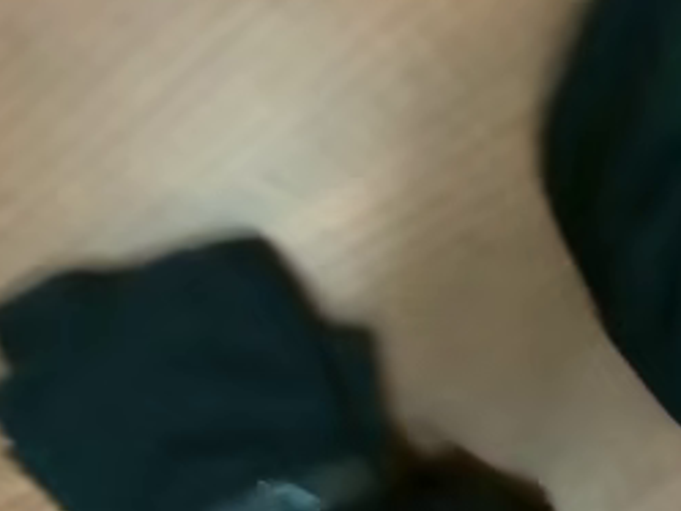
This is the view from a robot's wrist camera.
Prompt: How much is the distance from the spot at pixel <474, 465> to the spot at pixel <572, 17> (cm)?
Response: 16.8

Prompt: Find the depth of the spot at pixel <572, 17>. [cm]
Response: 32.5

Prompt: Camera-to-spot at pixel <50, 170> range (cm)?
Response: 32.9

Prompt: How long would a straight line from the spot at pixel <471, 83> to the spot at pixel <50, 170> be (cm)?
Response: 15.8

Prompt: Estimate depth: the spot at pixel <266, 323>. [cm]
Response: 30.7

